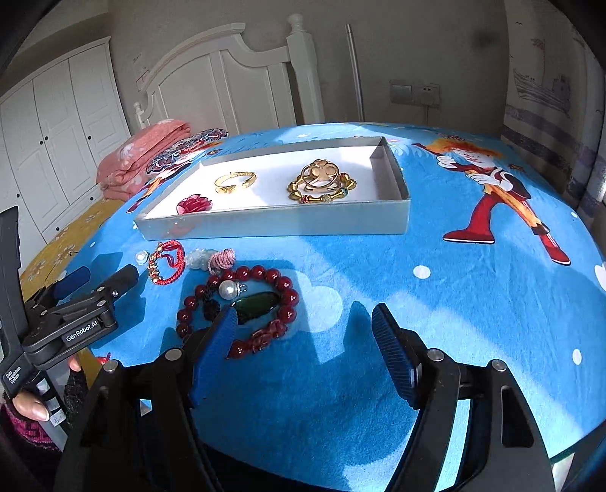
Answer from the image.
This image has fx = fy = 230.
As seen in the photo, which lies farther from the camera: point (154,91) or the shallow white box at pixel (272,224)? Answer in a sentence.

Out of point (154,91) and the shallow white box at pixel (272,224), the one further from the camera is point (154,91).

As seen in the photo, which lies farther from the camera: point (207,118) or point (453,357)? Answer in a sentence.

Out of point (207,118) and point (453,357), the one further from the camera is point (207,118).

As seen in the photo, which lies farther from the camera: point (416,295) or point (294,433)? Answer in a sentence.

Out of point (416,295) and point (294,433), the one further from the camera is point (416,295).

As seen in the photo, which lies farther from the camera: point (478,279) or point (303,130)? Answer in a sentence.

Out of point (478,279) and point (303,130), the one further from the camera is point (303,130).

